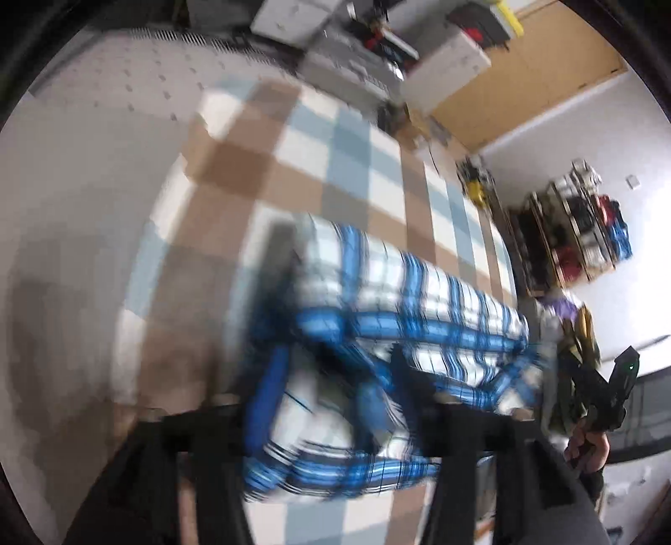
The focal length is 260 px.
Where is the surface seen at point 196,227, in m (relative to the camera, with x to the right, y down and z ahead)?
(-0.120, -0.047, 0.190)

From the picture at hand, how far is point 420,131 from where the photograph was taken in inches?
45.83

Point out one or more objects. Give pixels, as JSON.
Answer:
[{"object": "shoe rack", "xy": [583, 234]}]

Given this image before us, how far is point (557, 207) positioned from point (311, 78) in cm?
154.5

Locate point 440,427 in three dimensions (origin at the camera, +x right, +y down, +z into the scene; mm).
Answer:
(32, 46, 70)

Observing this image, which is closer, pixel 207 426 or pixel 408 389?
pixel 207 426

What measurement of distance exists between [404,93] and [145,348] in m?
1.60

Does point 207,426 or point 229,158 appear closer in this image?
point 207,426

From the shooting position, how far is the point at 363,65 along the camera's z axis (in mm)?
878

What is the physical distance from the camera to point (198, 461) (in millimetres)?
49

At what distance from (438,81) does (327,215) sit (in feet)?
4.67

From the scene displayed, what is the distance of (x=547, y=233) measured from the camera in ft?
3.79

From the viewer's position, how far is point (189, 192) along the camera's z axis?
7.55 inches

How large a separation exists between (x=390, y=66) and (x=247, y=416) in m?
1.35

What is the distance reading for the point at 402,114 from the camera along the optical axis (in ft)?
3.86

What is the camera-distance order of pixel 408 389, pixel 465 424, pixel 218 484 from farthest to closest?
pixel 408 389 → pixel 465 424 → pixel 218 484

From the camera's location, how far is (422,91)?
3.709 ft

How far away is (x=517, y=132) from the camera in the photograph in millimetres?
1551
